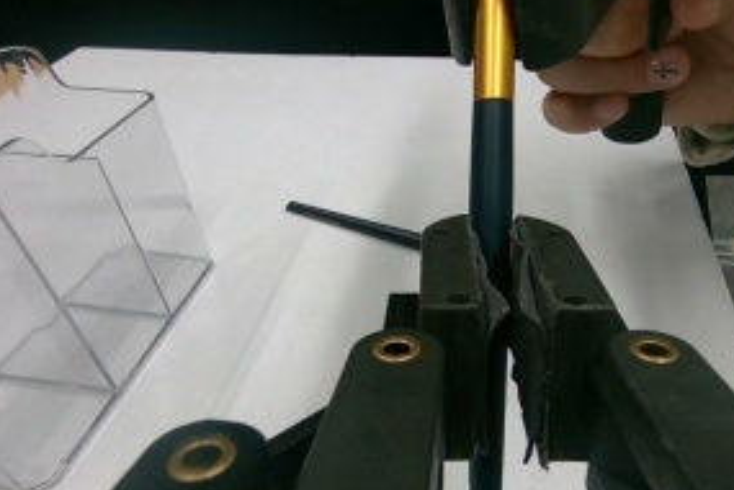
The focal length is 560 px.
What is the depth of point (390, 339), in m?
0.08
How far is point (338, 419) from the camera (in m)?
0.06
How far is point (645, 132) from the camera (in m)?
0.22
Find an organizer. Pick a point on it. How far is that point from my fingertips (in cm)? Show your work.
Where the fingertips would meet: at (503, 299), depth ≈ 11.2 cm
Organizer: at (60, 261), depth ≈ 18.2 cm
Ahead = object depth − fingertip depth = 18.2 − 11.2 = 7.0 cm
Right of the fingertips ≈ -13.9 cm
Down from the fingertips ≈ -1.1 cm
Distance = √(ahead² + right² + down²) = √(7.0² + (-13.9)² + (-1.1)²) = 15.6 cm
